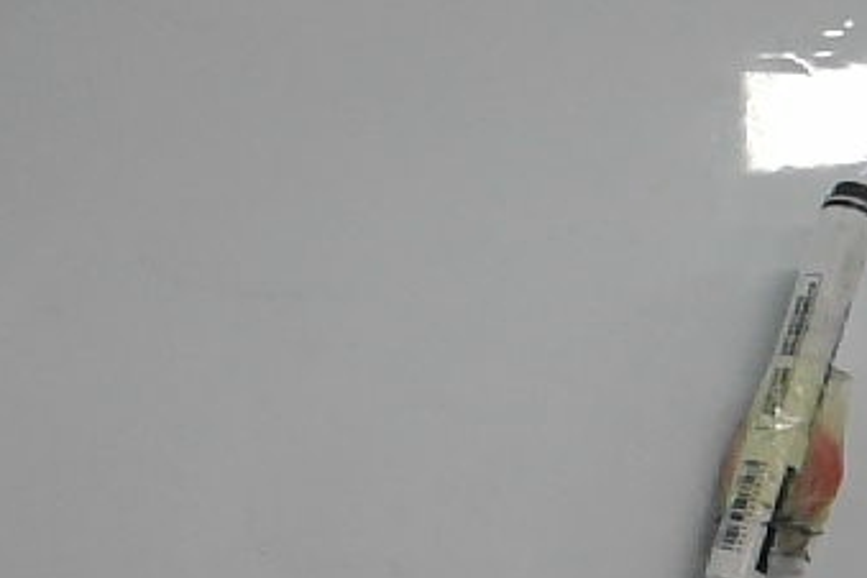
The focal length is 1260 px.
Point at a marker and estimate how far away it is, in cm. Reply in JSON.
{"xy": [796, 379], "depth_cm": 31.5}
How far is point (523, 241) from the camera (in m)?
0.356
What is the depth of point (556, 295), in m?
0.351
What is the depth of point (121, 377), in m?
0.342
